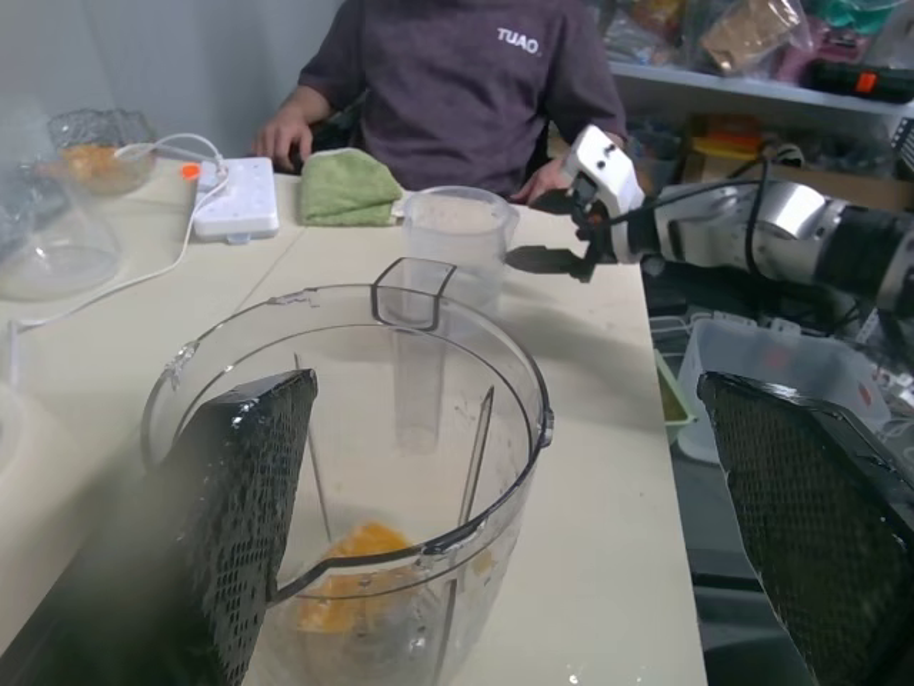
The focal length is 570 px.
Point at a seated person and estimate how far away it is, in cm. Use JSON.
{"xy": [457, 85], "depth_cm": 95.1}
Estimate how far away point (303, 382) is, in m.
0.096
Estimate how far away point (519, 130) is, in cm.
100.5
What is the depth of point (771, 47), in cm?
136.5
